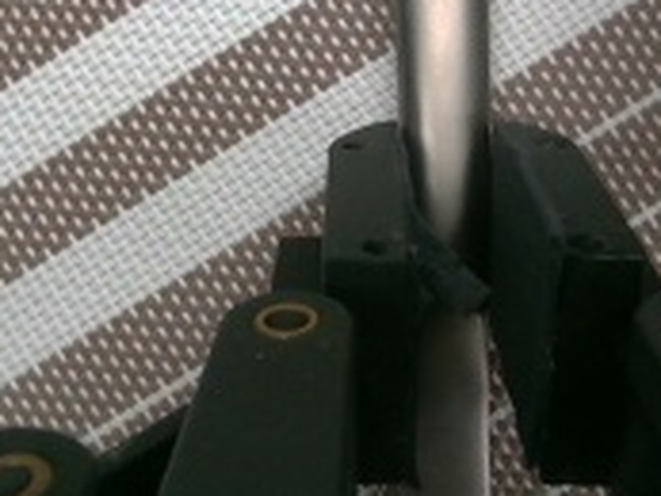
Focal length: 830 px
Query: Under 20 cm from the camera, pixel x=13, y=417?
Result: Yes
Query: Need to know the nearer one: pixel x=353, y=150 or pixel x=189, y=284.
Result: Pixel x=353, y=150
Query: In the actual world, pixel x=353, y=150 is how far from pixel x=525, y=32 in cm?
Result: 3.2 cm
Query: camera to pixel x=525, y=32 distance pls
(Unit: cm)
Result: 10.5 cm
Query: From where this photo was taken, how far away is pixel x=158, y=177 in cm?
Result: 11.1 cm
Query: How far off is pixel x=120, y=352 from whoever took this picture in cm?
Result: 11.3 cm
